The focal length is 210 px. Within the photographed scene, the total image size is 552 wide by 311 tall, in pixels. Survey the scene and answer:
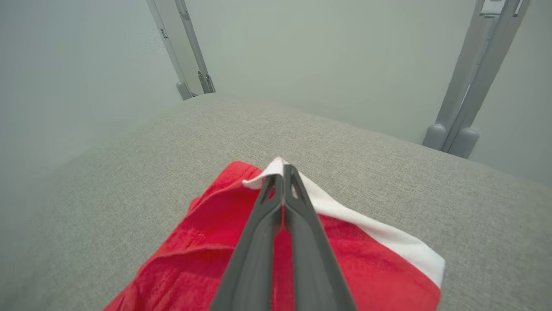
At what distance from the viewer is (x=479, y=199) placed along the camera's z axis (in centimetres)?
21.3

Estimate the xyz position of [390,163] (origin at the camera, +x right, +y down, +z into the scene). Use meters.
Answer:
(0.144, 0.011, 0.268)

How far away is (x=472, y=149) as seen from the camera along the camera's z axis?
487 millimetres

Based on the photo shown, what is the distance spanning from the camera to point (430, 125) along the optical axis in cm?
51.8

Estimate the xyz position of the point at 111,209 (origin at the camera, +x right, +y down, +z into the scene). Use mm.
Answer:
(-203, 67, 255)

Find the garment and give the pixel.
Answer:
[194,255]

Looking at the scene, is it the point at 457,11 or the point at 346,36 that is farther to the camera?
the point at 346,36

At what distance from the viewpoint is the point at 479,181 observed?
23.4cm

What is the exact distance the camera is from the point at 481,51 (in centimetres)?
38.9

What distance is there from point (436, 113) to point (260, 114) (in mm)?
420

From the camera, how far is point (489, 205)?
20.6 centimetres

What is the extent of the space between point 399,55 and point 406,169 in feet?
1.157

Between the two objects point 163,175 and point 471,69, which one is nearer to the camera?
point 163,175

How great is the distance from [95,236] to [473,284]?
35.9 centimetres

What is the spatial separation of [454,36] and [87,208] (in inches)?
26.67

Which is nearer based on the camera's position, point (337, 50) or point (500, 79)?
point (500, 79)

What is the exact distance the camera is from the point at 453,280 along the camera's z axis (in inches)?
6.12

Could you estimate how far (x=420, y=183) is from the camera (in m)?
0.236
